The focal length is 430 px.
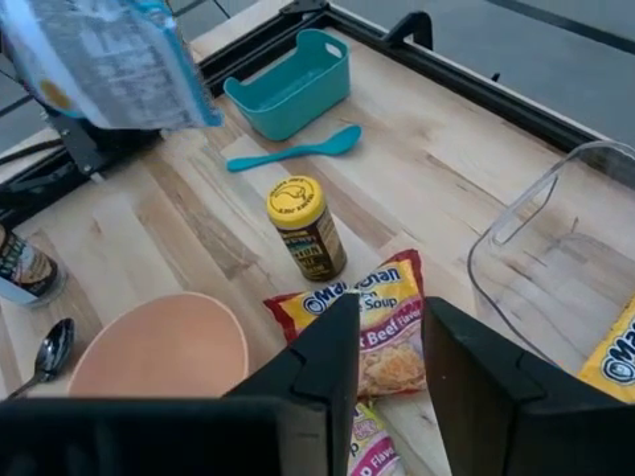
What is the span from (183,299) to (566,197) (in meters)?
0.38

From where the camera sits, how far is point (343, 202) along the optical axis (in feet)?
1.58

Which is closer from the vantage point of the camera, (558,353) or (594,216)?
(558,353)

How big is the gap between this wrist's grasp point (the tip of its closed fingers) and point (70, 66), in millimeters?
232

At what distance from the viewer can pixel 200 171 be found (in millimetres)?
568

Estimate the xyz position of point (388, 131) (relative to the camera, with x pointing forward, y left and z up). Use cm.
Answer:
(52.5, -8.8, 13.1)

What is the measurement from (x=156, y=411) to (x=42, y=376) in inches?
19.62

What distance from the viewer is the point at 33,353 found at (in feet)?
1.54

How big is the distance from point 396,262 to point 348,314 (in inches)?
11.20

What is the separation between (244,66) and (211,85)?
2.29 inches

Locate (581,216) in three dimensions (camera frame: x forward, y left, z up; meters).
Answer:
(0.397, -0.257, 0.021)

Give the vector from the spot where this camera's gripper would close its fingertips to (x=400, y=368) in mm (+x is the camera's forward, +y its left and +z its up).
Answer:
(217, -45, -81)

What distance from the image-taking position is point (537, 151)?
0.45 metres

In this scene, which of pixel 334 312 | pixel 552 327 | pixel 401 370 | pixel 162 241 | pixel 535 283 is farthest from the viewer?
pixel 162 241

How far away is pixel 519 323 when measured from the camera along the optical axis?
358mm

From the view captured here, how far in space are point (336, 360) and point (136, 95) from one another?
24.1 cm

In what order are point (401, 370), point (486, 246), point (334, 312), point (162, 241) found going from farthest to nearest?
point (162, 241) > point (486, 246) > point (401, 370) > point (334, 312)

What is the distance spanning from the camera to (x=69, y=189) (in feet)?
1.99

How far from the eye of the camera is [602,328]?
1.106 ft

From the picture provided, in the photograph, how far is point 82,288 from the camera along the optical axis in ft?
1.66

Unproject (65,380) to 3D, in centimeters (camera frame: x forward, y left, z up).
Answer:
(44.3, 24.9, -14.1)

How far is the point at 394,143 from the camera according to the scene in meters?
0.51

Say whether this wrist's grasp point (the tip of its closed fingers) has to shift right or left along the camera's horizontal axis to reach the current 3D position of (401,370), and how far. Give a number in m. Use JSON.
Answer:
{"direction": "right", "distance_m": 0.046}

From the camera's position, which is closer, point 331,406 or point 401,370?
point 331,406

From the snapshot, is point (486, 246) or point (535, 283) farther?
point (486, 246)

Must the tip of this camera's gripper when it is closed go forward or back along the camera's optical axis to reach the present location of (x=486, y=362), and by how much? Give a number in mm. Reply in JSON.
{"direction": "back", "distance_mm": 42}

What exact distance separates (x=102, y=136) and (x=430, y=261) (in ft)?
1.56
